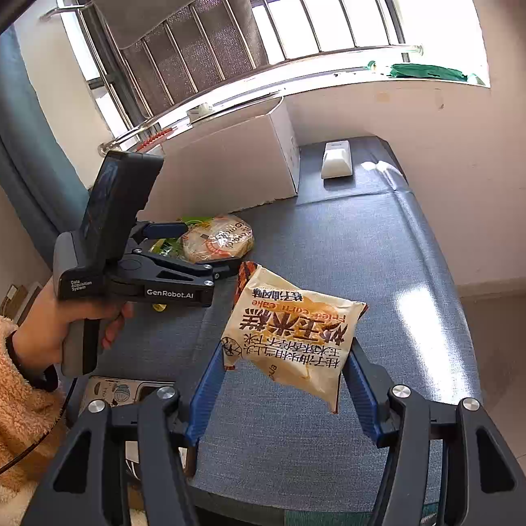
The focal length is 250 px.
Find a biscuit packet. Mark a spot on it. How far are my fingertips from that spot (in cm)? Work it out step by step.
Where the fingertips would meet: at (283, 348), depth: about 12.9 cm
Biscuit packet: at (293, 333), depth: about 10.6 cm
Ahead = object depth - fingertip depth = 10.6 - 12.9 = -2.3 cm
Right of the fingertips: about 0.4 cm
Down from the fingertips: about -1.3 cm
Total distance = sqrt(ahead^2 + right^2 + down^2) = sqrt((-2.3)^2 + 0.4^2 + (-1.3)^2) = 2.7 cm
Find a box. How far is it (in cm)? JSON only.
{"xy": [237, 159], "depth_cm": 28.6}
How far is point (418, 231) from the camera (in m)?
0.216
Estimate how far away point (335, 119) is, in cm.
42.5
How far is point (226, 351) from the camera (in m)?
0.110
